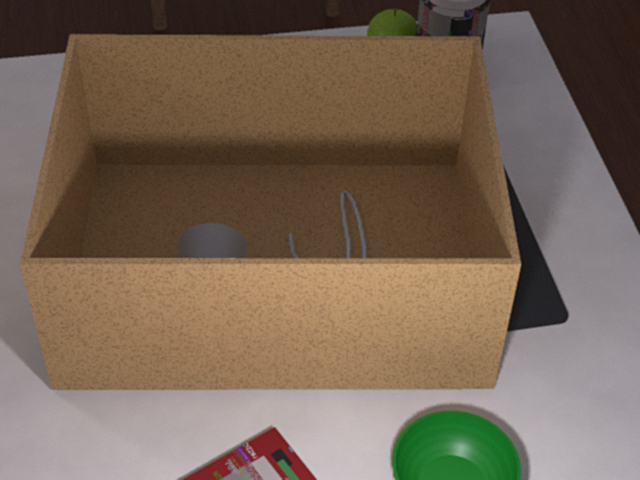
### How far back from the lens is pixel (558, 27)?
About 2537 millimeters from the camera.

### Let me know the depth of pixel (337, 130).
Its depth is about 1210 millimeters.

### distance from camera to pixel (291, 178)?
Looks like 1231 millimeters.

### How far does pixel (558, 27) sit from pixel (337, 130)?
Close to 1463 millimeters.

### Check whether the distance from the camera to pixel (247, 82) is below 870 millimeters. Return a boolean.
False

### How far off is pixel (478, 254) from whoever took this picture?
It's 1100 millimeters away.

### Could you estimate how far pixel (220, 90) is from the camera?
1169 millimeters or so.

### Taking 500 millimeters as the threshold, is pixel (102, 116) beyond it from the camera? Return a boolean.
True

